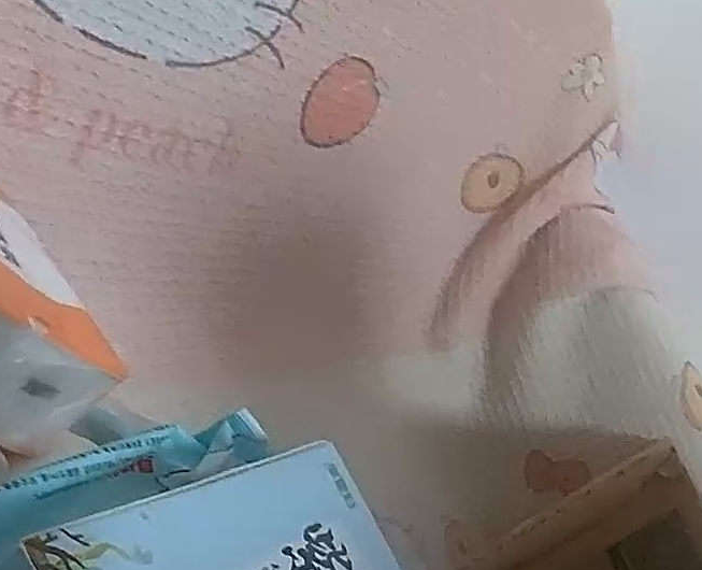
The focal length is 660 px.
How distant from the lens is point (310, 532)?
0.134 metres

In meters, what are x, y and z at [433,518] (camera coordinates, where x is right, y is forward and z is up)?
(0.068, 0.481, -0.172)

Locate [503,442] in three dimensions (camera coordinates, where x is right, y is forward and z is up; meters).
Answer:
(0.138, 0.561, -0.129)

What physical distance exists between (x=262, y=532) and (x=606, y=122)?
2.041 feet

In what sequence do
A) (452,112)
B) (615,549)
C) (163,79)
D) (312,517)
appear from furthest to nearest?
(452,112) > (163,79) > (615,549) > (312,517)

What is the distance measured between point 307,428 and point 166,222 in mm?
165

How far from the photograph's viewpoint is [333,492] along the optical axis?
0.148m

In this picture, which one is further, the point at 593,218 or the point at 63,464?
the point at 593,218

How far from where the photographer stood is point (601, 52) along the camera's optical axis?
0.599m

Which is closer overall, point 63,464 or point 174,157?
point 63,464

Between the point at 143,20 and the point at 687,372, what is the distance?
0.484 metres

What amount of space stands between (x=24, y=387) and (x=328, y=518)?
0.088 m

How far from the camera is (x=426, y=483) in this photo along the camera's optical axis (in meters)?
0.509

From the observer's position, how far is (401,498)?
45.9 centimetres

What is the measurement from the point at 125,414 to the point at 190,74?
0.169 metres

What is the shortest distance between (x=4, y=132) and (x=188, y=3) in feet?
0.350

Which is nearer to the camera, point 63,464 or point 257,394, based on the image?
point 63,464

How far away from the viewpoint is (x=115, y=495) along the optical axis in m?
0.149

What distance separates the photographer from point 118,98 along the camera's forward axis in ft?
0.920

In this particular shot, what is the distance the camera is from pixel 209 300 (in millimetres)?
380

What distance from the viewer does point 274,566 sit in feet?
0.399

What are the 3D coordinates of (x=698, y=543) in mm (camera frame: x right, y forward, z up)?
(142, 219, -84)

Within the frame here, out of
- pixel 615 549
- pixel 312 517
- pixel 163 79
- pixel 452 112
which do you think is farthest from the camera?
pixel 452 112
